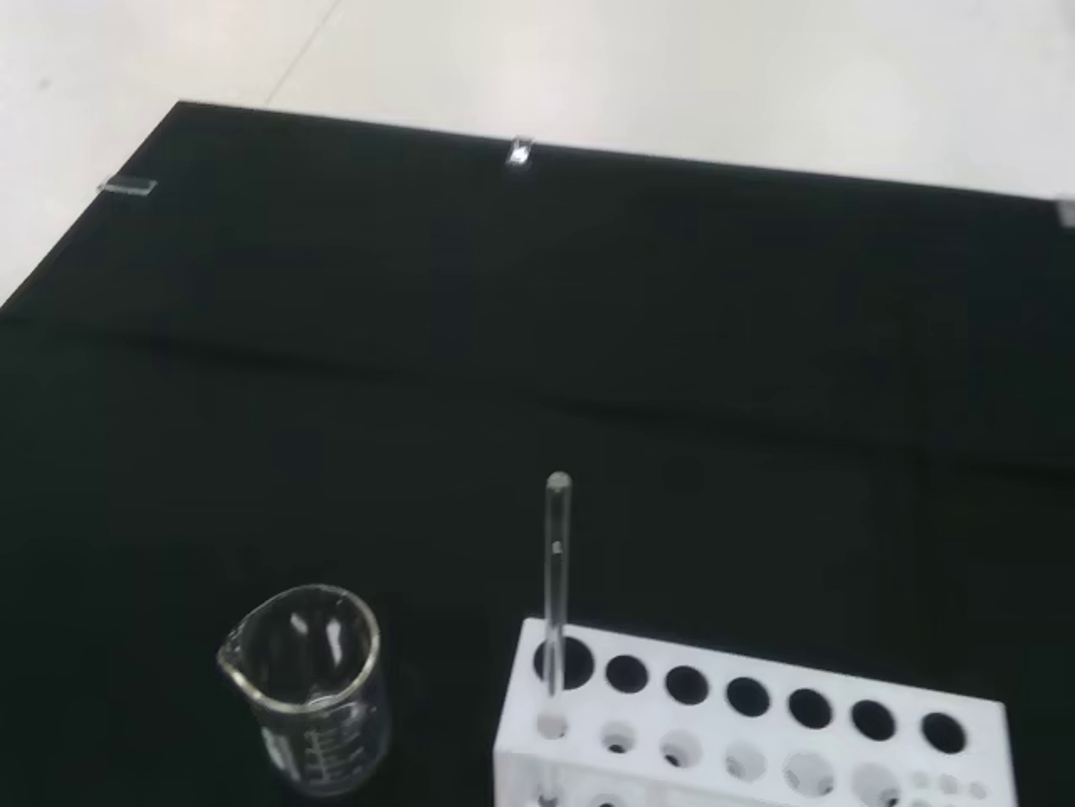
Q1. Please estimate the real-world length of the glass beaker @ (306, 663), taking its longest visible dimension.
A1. 10.7 cm

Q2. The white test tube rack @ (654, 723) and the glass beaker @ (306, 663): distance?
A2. 18.4 cm

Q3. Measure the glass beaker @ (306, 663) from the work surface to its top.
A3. 9.8 cm

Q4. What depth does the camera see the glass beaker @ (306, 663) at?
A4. 53.3 cm

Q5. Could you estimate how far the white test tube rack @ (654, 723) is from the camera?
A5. 47.1 cm

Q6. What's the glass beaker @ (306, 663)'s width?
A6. 6.0 cm

